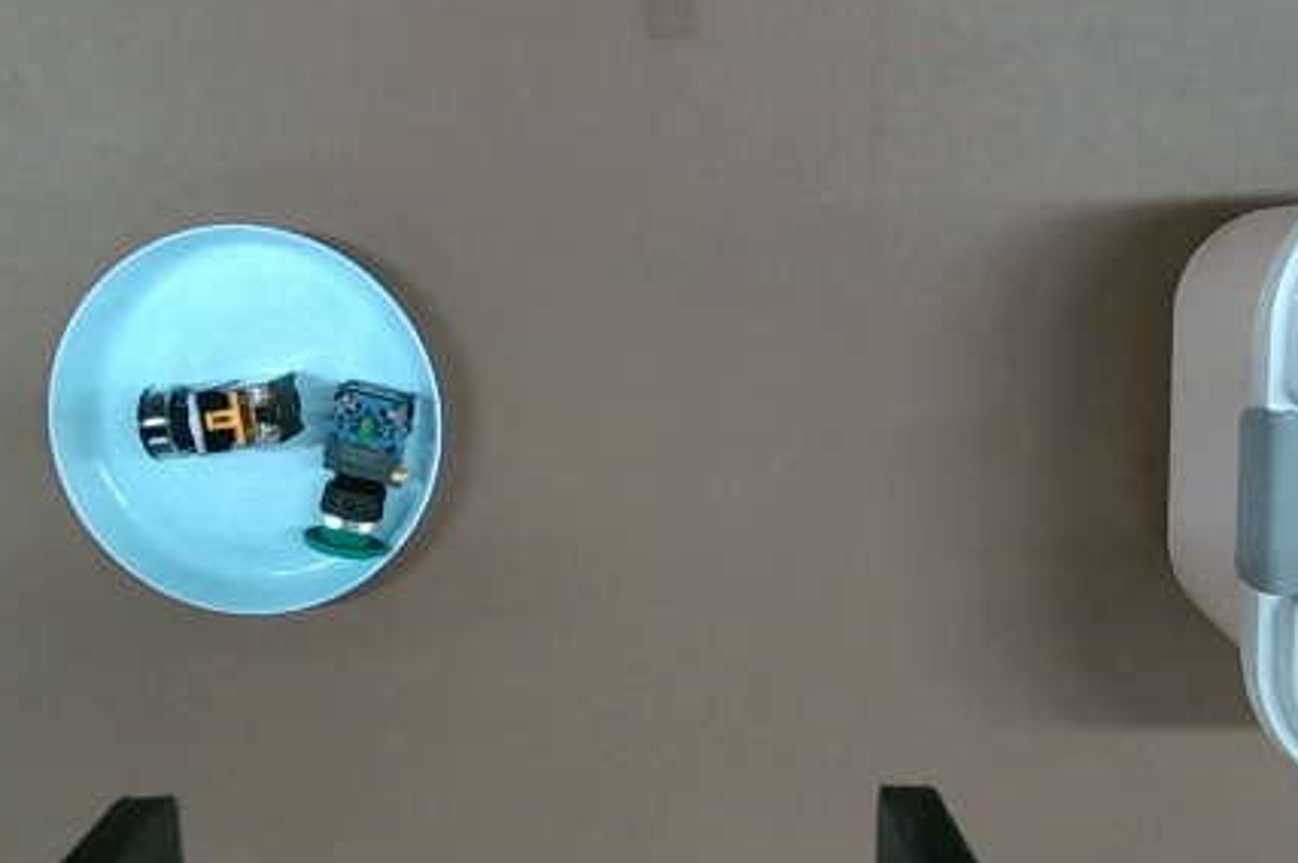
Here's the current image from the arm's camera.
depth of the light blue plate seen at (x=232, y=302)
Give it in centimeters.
approx. 55.5 centimeters
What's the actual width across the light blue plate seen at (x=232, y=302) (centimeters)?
approx. 18.2 centimeters
